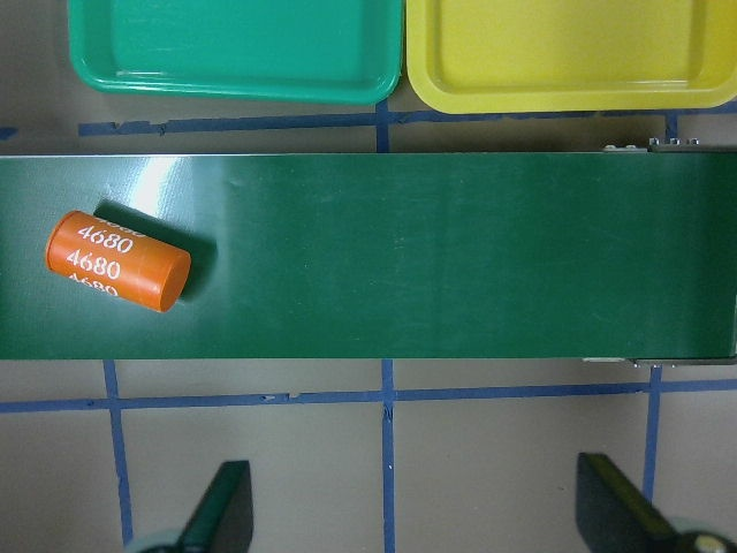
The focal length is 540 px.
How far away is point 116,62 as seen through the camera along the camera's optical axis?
1.392 feet

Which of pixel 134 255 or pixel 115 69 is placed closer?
pixel 134 255

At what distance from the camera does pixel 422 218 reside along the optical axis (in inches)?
14.93

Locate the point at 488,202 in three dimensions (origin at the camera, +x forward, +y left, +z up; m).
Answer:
(0.377, -0.083, 0.052)

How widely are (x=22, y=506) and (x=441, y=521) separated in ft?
1.293

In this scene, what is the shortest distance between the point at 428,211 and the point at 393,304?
72mm

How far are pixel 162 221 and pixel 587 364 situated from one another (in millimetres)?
369

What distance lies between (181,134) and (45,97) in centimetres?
11.4

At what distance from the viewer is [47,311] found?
0.394 meters

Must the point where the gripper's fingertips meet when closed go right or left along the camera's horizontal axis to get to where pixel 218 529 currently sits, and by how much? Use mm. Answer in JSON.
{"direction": "left", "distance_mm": 44}

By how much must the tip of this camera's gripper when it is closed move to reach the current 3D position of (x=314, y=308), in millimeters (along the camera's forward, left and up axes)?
(230, 52, 35)

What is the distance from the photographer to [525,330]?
391mm

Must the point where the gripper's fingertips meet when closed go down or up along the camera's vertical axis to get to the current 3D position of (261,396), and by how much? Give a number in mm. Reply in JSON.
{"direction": "down", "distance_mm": 50}

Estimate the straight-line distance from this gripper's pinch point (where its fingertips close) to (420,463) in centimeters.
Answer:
34.8

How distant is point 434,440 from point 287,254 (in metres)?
0.225

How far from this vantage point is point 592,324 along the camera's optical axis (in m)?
0.390

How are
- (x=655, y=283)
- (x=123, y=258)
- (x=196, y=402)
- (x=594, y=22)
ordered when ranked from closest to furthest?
(x=123, y=258)
(x=655, y=283)
(x=594, y=22)
(x=196, y=402)

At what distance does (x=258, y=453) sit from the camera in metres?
0.487

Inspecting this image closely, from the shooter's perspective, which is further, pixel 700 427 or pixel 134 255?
pixel 700 427

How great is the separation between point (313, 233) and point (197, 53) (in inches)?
7.12

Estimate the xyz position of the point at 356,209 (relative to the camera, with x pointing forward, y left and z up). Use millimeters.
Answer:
(378, 10, 48)

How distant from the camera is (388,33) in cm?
40.2

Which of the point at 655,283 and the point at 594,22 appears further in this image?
the point at 594,22

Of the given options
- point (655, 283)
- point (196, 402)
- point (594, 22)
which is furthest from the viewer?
point (196, 402)

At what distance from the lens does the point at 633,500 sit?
0.118m

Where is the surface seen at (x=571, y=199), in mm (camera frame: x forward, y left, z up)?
(376, -141, 54)

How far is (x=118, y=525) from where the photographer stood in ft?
1.650
